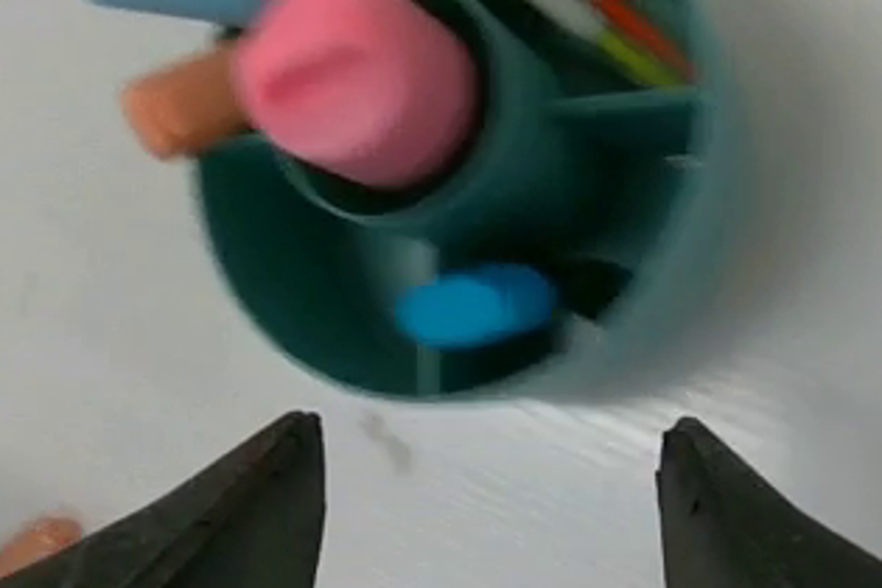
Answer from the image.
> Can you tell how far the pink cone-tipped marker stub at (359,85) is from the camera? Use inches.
8.9 in
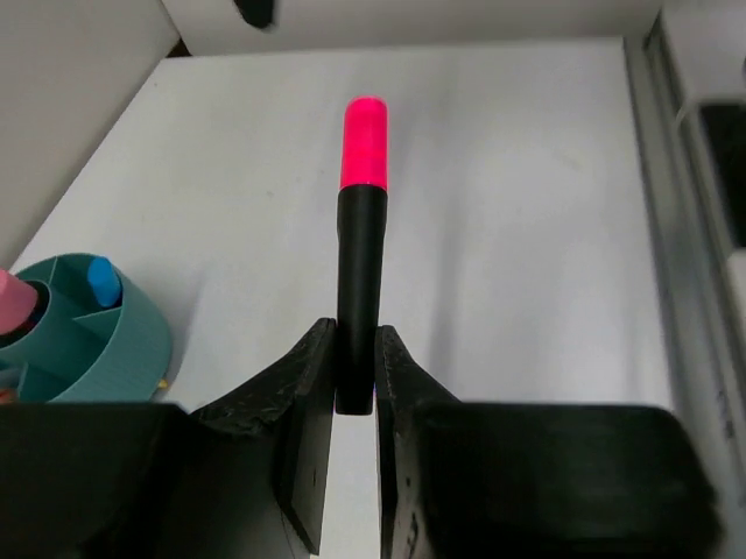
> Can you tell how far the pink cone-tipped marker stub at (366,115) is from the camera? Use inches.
6.1 in
